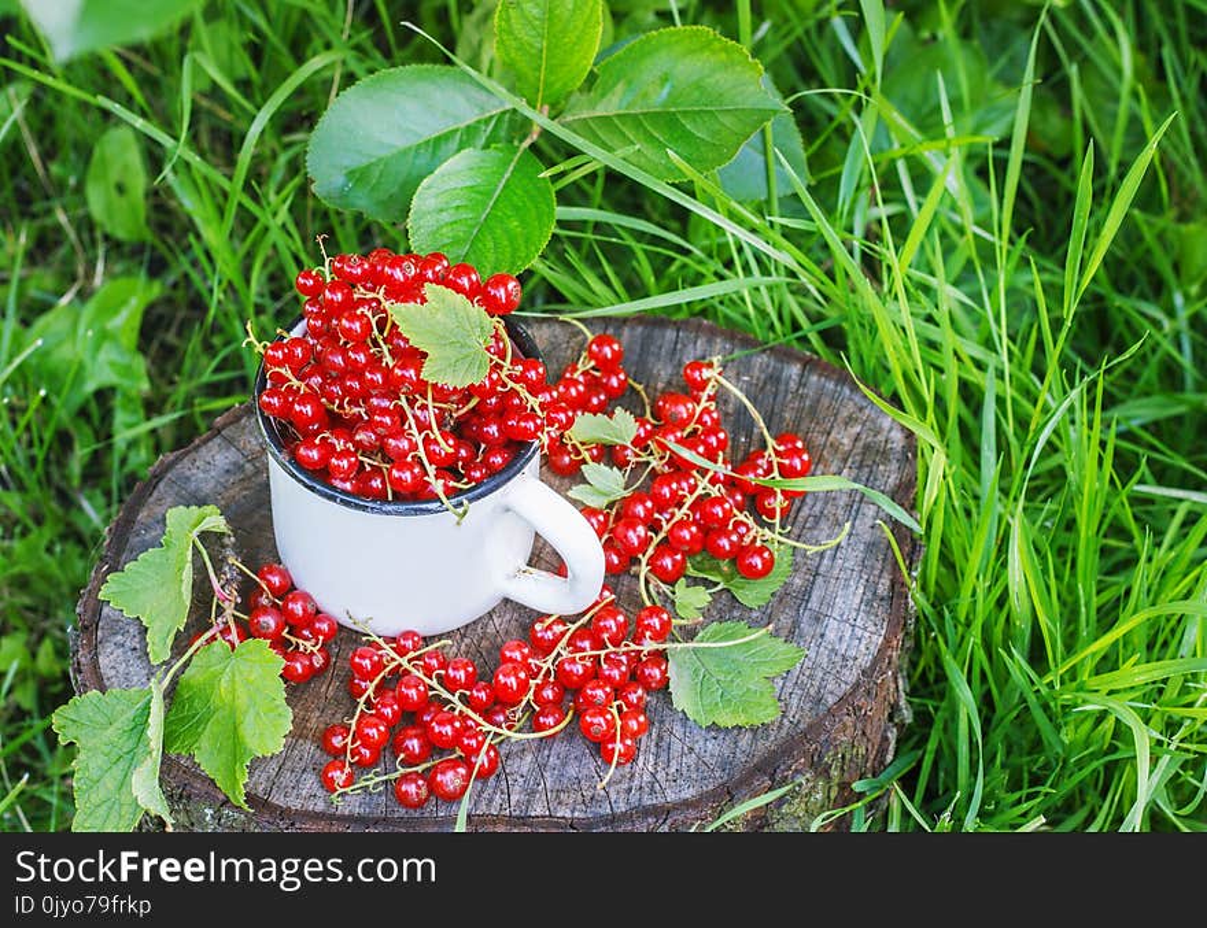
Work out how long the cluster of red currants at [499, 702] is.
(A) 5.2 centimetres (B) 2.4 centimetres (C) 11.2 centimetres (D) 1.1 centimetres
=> C
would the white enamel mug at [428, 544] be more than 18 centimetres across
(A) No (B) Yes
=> A
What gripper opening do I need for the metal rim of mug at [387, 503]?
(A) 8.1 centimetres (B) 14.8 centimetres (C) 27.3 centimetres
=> A
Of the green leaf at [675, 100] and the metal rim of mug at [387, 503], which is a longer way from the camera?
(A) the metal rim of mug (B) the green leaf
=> B
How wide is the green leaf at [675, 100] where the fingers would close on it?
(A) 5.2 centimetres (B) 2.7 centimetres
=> A
